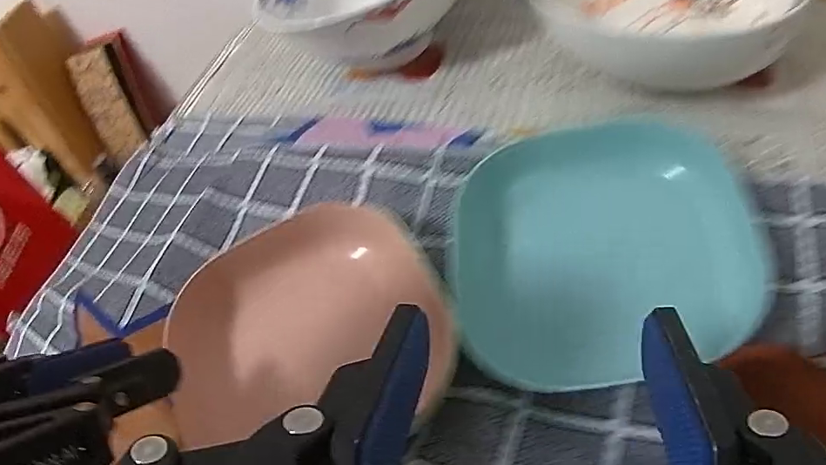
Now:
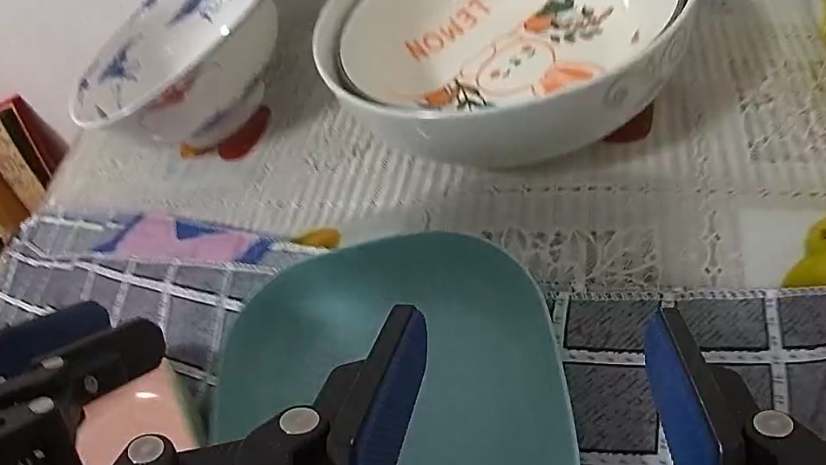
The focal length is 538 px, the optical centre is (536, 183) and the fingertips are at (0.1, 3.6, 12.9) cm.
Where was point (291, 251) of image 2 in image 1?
[503, 137]
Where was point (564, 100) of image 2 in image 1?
[725, 41]
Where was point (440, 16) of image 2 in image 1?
out of view
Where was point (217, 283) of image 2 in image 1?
[427, 162]
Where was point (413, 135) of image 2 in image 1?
[611, 55]
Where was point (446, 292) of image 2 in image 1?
[646, 166]
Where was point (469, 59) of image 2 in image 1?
[632, 21]
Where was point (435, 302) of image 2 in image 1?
[637, 174]
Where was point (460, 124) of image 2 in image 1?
[647, 50]
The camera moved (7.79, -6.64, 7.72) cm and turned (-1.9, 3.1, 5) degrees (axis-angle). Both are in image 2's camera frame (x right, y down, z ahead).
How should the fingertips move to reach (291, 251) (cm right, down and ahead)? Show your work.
Same point in image 1: (503, 137)
Lens distortion: too large to triangulate
Depth ≈ 24.1 cm
Right of the camera ≈ -12.0 cm
Down from the camera ≈ 3.3 cm
From the fingertips = (right, down, depth) - fingertips = (-12.0, 3.3, 24.1) - (0.1, 3.6, 12.9) = (-12.1, -0.3, 11.2) cm
Between the fingers? no
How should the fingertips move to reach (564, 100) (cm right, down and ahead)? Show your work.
Same point in image 1: (725, 41)
Lens distortion: too large to triangulate
Depth ≈ 19.4 cm
Right of the camera = (x - centre x) * depth / focal length = (564 - 536) * 19.4 / 538 = 1.0 cm
Down from the camera = (y - centre y) * depth / focal length = (100 - 183) * 19.4 / 538 = -3.0 cm
From the fingertips = (right, down, depth) - fingertips = (1.0, -3.0, 19.4) - (0.1, 3.6, 12.9) = (0.9, -6.6, 6.5) cm
Between the fingers? no
